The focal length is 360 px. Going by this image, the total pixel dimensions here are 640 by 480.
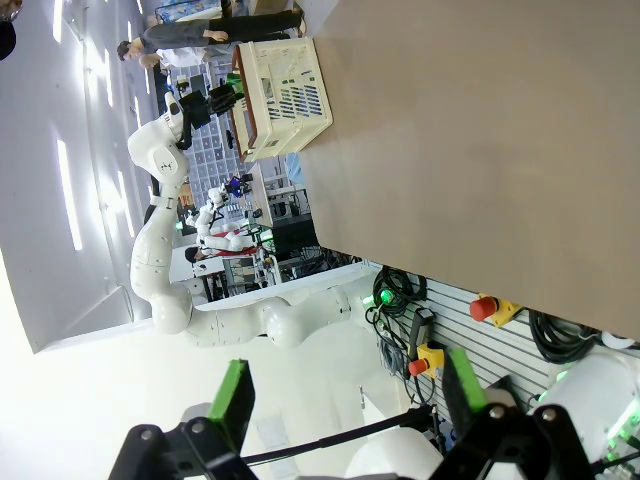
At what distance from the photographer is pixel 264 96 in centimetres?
79.1

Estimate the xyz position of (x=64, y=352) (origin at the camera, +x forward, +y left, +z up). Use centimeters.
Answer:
(163.9, 148.4, -59.4)

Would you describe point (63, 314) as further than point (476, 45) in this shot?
Yes

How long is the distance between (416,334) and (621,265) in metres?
0.676

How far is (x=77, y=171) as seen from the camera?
2.962 metres

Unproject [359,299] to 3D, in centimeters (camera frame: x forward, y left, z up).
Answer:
(108.2, -10.6, -15.4)

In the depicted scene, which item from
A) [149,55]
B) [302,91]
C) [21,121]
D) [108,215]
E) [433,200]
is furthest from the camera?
[108,215]

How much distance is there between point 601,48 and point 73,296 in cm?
316.4

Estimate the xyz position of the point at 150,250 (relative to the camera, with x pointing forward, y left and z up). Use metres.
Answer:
(0.937, 0.487, -0.006)

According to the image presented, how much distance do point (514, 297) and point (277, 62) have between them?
0.725 metres

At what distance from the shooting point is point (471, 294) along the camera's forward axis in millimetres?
701

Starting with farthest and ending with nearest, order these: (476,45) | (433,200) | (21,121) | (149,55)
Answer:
(149,55)
(21,121)
(433,200)
(476,45)

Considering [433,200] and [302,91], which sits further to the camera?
[302,91]

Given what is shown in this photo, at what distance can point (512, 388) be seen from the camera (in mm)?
603

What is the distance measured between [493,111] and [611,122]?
6.15 inches

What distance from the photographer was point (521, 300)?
40.6 centimetres

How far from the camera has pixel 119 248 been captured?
3830 mm

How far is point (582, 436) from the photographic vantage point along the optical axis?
1.049 feet

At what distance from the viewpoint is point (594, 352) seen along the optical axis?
0.401 m

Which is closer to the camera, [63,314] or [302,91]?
[302,91]

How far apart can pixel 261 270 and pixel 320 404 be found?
1.522m

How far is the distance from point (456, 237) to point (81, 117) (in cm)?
421.1

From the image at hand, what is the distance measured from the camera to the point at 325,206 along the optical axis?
108.9cm
